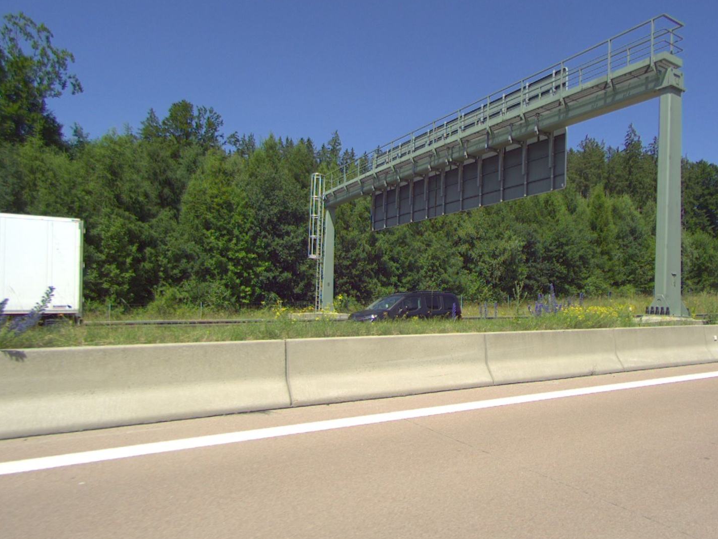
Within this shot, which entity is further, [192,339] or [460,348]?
[460,348]

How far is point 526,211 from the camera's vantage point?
5511cm

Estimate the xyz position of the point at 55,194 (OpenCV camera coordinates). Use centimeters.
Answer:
(-2072, -491, 3430)

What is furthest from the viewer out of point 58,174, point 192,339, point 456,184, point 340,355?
point 58,174

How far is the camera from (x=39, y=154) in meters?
33.8

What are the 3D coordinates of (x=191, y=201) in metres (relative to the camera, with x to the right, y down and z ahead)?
(-12.80, -5.00, 38.33)

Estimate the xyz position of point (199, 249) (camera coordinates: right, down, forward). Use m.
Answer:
(-11.82, -1.44, 37.07)

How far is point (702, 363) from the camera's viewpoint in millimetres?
10397

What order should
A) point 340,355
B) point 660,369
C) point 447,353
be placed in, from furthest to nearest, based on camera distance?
1. point 660,369
2. point 447,353
3. point 340,355

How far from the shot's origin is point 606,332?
1000 centimetres

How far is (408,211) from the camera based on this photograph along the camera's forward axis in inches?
958

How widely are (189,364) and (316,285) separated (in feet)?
103

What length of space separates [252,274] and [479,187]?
21.8 m

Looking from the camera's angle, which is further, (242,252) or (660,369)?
(242,252)

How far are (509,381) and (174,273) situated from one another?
33.4 m

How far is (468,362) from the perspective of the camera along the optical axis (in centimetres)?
802

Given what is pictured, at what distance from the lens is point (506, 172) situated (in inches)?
754

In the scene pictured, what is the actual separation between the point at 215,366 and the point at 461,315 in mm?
5806

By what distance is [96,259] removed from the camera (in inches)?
632

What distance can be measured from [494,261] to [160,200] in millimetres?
29748

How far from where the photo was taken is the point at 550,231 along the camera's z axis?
52749mm

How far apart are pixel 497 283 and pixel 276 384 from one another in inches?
1691

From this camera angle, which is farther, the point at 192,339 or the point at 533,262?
the point at 533,262
